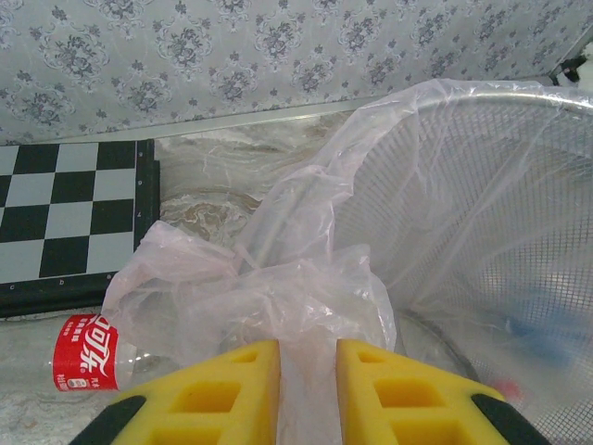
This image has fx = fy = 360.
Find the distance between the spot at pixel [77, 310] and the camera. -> 35.3 centimetres.
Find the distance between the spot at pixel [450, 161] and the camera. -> 18.3 centimetres.
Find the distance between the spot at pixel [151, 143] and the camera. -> 41.7 centimetres.
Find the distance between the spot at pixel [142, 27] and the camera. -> 38.8 centimetres.
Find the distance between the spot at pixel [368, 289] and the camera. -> 9.5 centimetres.
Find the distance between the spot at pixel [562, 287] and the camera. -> 21.9 centimetres.
